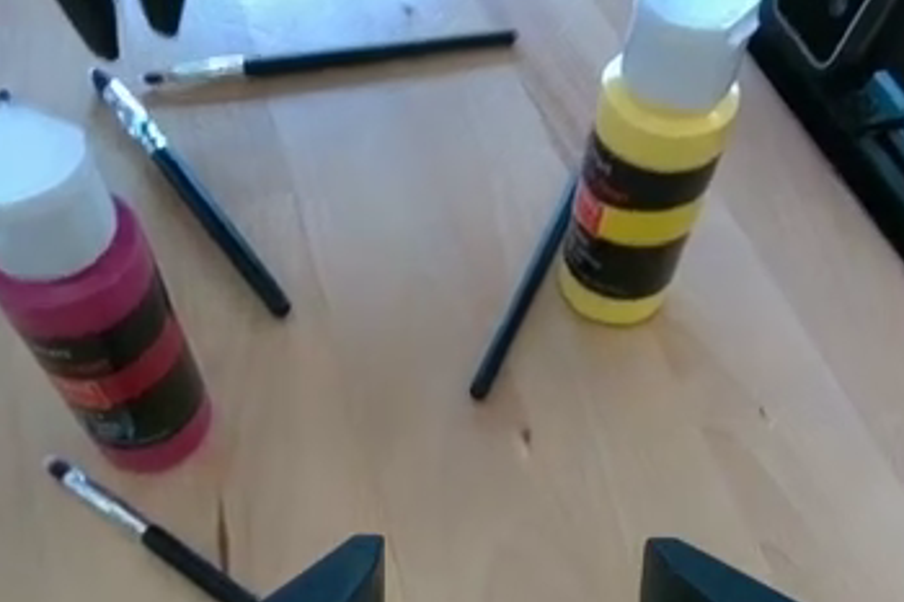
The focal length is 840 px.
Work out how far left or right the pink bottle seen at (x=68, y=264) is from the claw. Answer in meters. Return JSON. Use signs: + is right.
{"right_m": -0.082}
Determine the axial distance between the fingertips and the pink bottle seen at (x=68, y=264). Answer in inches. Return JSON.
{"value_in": 2.7}
